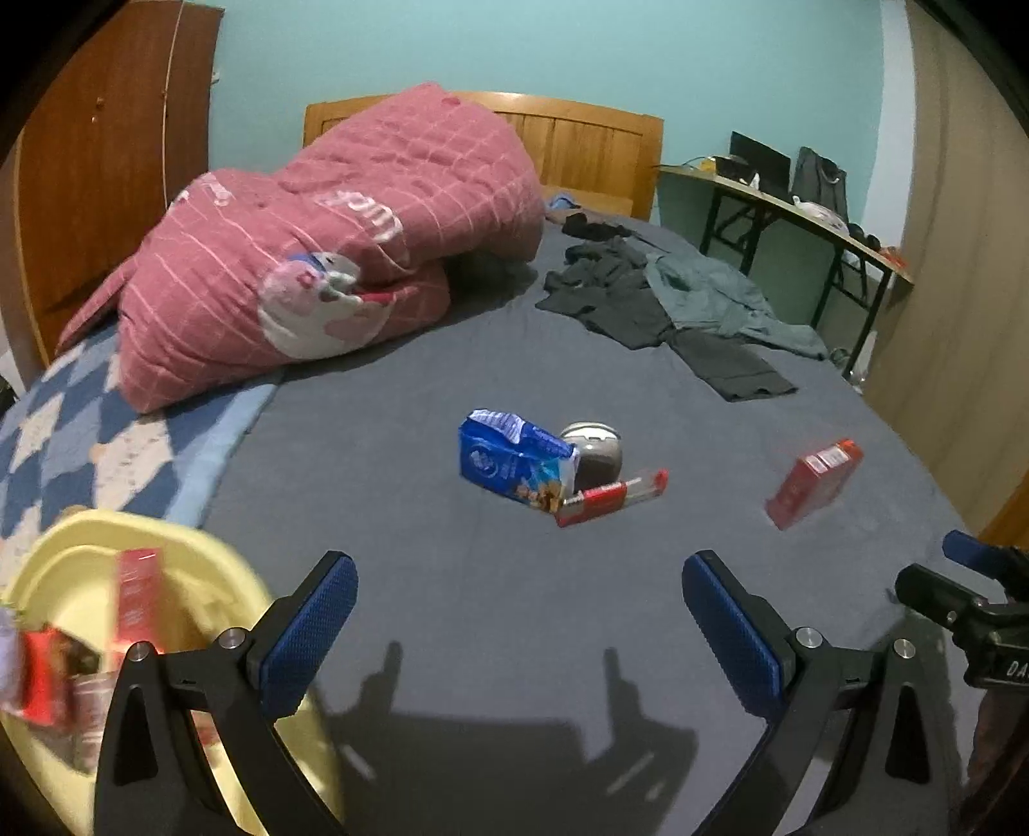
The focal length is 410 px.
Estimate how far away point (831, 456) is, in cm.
27.2
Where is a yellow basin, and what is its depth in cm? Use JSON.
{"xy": [193, 566], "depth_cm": 18.8}
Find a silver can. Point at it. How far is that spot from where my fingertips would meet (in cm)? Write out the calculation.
Where the fingertips would meet: pixel (525, 540), depth ≈ 13.1 cm
Silver can: pixel (595, 450), depth ≈ 29.3 cm
Forward = object depth − fingertip depth = 29.3 − 13.1 = 16.2 cm
Right of the fingertips ≈ 5.1 cm
Down from the fingertips ≈ -2.3 cm
Total distance = √(forward² + right² + down²) = √(16.2² + 5.1² + (-2.3)²) = 17.1 cm
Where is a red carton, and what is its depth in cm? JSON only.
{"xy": [814, 483], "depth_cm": 25.7}
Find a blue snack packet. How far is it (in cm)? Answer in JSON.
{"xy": [512, 462], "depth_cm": 27.2}
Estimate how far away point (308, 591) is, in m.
0.082
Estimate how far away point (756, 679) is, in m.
0.063
